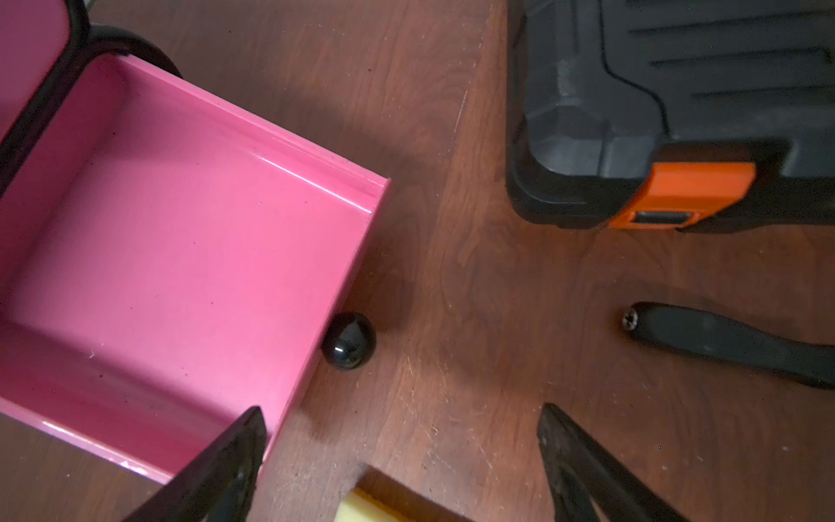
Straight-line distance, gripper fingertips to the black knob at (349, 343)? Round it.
roughly 7 centimeters
